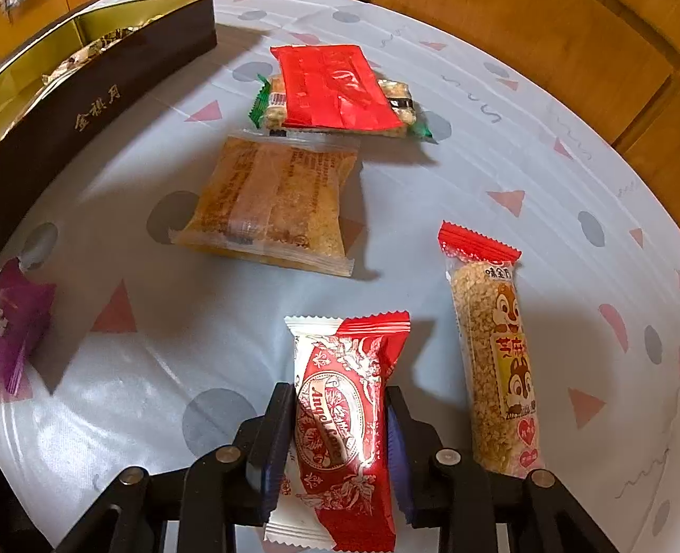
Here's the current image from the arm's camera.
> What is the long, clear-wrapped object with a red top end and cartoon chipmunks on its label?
It is a packaged snack bar with a grainy, golden surface.
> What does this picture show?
A black robotic gripper reaches toward a wrapped treat on a table with several other packaged snacks.
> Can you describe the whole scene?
Several individually wrapped snacks are spread over a pale tablecloth patterned with triangles and rounded shapes. A dark box with a golden inside sits at the upper left, and wooden panels are visible behind the table. A black gripper at the bottom has its jaws on either side of one of the packets.
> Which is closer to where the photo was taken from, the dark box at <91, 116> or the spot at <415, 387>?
spot at <415, 387>
